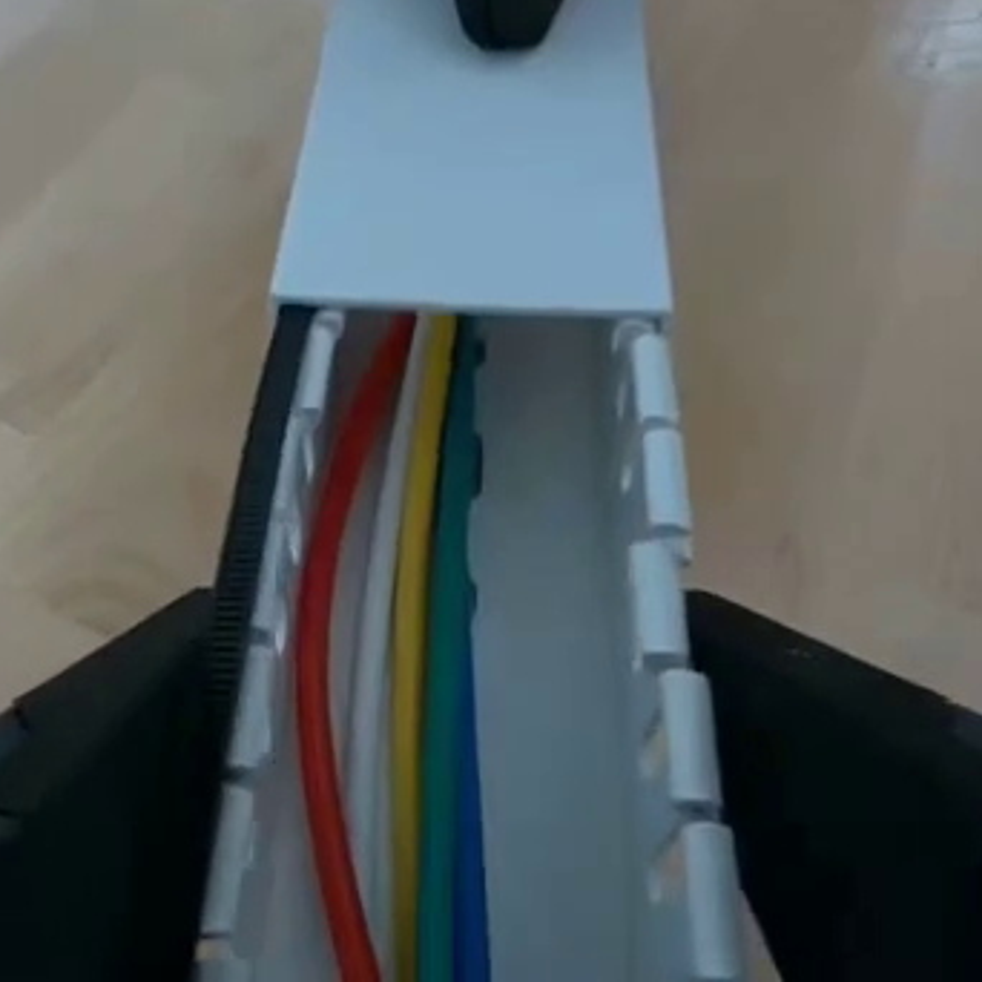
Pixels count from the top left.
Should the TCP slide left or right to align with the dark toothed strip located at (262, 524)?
Left.
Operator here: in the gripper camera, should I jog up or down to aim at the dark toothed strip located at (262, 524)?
Up.
